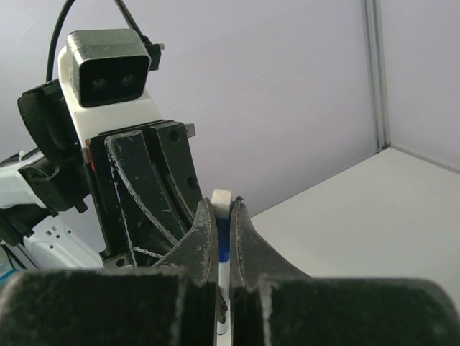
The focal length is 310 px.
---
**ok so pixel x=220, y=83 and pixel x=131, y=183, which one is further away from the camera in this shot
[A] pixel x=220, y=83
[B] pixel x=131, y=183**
A

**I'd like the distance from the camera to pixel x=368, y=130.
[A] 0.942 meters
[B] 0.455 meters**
A

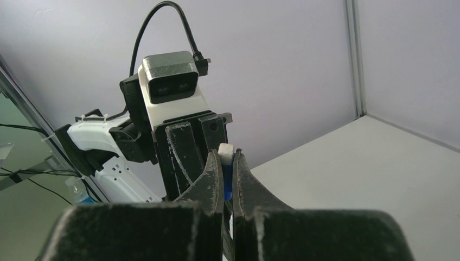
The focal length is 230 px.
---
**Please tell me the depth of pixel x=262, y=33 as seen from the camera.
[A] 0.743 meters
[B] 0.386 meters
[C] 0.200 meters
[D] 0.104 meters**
A

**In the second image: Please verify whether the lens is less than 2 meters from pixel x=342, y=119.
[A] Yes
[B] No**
A

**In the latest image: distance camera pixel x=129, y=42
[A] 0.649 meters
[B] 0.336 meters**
A

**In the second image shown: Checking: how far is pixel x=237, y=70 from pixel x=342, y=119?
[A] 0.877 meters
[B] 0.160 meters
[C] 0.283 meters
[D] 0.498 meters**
D

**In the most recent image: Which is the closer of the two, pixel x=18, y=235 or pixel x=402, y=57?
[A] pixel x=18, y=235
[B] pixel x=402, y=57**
B

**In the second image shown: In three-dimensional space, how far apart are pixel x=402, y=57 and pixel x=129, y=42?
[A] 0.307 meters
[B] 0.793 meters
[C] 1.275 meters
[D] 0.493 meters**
B

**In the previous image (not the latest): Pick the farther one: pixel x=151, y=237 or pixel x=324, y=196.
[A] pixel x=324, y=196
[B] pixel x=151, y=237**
A

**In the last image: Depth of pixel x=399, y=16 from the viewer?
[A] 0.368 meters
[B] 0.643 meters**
B

